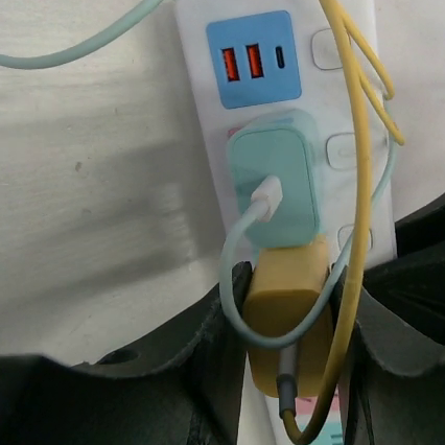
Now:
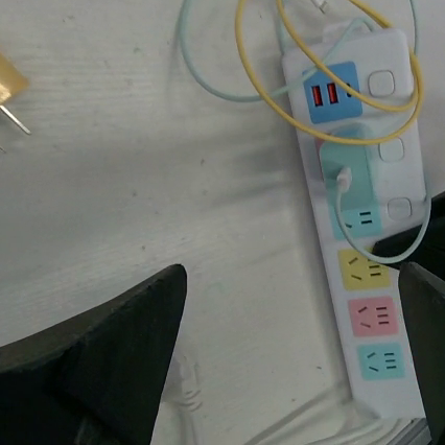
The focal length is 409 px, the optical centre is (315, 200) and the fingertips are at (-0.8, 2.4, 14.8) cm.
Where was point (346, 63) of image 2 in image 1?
[275, 13]
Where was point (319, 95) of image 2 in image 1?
[233, 64]
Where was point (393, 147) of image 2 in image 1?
[347, 148]
